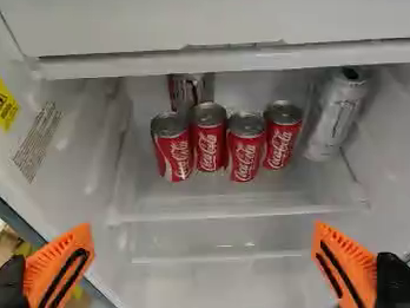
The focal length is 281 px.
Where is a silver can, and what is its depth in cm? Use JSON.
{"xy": [334, 115], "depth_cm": 39.3}
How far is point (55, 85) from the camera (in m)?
0.285
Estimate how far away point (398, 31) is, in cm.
21.9
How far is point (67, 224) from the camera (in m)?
0.301
